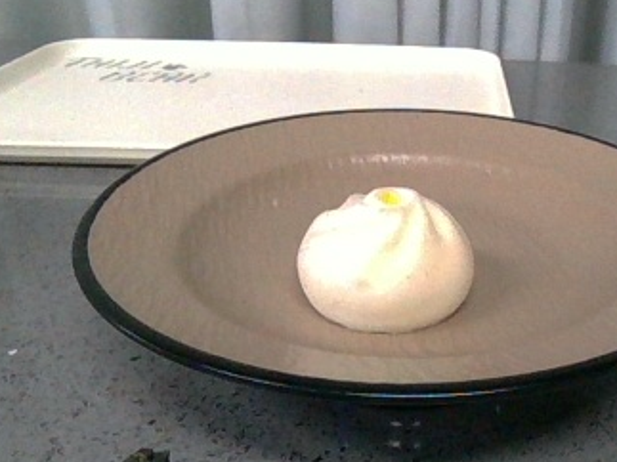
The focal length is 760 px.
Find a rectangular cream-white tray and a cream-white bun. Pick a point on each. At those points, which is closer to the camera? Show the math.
Rectangular cream-white tray: pixel (81, 102), depth: about 54.5 cm
Cream-white bun: pixel (386, 260), depth: about 23.1 cm
Depths: 23.1 < 54.5
Answer: cream-white bun
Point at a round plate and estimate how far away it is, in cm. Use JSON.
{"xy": [606, 260], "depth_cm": 27.6}
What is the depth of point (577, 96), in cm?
58.9
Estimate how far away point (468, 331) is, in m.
0.248
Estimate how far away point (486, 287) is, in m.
0.278
